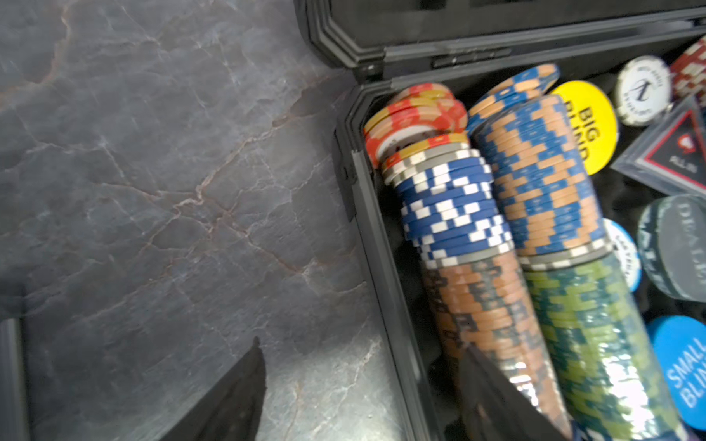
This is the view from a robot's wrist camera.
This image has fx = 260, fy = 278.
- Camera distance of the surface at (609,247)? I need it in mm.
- 109 mm
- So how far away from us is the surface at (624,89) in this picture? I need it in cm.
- 15.5 cm
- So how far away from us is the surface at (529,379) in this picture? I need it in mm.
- 94 mm
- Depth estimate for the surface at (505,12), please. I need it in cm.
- 11.9 cm
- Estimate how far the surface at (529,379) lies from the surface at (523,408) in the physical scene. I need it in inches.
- 1.4 in
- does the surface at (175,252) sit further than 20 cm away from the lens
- No
